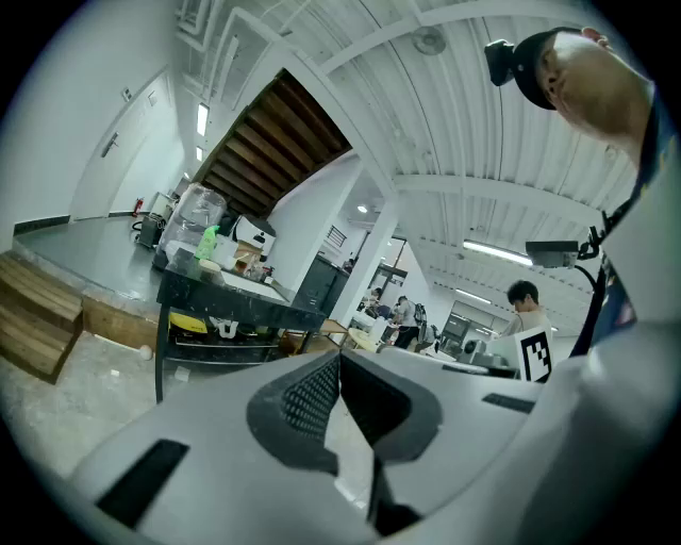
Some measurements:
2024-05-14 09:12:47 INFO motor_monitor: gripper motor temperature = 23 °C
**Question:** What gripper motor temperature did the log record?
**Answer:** The log recorded a gripper motor temperature of 23 °C.

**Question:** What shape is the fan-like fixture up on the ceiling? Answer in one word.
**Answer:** Round

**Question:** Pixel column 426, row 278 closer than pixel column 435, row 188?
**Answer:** nope

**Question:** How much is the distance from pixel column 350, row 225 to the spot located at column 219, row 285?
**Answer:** 447 cm

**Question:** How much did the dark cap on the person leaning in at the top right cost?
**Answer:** Can't tell from the photo.

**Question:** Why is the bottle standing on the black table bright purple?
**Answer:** The bottle on the black table is actually green, not purple.

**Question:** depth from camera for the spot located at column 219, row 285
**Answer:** 64 cm

